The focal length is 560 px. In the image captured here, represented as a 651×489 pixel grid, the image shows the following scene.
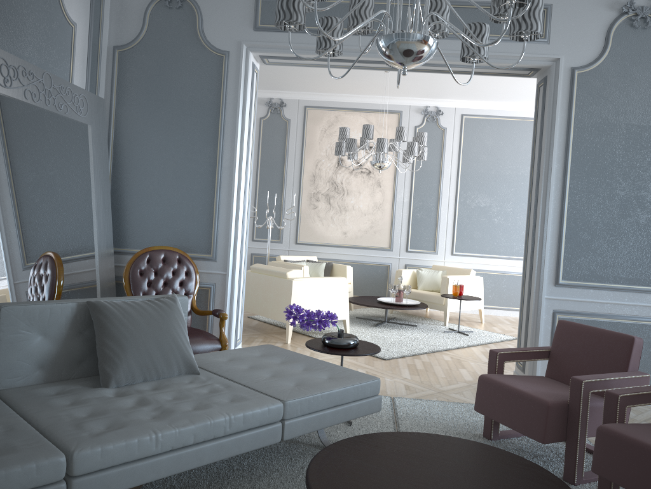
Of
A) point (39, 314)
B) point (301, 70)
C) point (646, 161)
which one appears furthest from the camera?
point (301, 70)

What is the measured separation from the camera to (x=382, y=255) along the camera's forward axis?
24.4 feet

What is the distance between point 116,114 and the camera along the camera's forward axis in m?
3.93

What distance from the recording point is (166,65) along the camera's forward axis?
3.90 metres

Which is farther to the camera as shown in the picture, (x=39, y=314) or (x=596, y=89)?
(x=596, y=89)

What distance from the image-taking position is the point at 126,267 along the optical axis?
3.56 metres

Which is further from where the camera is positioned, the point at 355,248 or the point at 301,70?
the point at 355,248

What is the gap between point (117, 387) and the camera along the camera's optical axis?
2.18m

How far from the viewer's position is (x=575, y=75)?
12.1ft

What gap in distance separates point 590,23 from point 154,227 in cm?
322

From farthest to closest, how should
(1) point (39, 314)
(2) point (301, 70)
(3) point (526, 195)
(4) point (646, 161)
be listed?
(3) point (526, 195)
(2) point (301, 70)
(4) point (646, 161)
(1) point (39, 314)

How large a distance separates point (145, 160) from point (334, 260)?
390 cm

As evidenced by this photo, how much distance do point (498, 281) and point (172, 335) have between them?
575cm

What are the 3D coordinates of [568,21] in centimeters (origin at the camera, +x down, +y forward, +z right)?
(-140, 370, 159)

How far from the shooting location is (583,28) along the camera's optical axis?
12.1 feet

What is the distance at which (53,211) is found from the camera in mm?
3160

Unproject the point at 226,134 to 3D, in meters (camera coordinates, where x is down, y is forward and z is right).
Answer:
(-0.69, 3.88, -0.68)

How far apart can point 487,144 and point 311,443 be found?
219 inches

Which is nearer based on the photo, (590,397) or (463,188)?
(590,397)

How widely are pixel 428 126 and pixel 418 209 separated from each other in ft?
3.57

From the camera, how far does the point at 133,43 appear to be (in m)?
3.91

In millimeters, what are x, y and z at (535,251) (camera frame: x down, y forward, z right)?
(115, 3776, 1407)

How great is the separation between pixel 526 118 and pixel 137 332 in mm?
6302
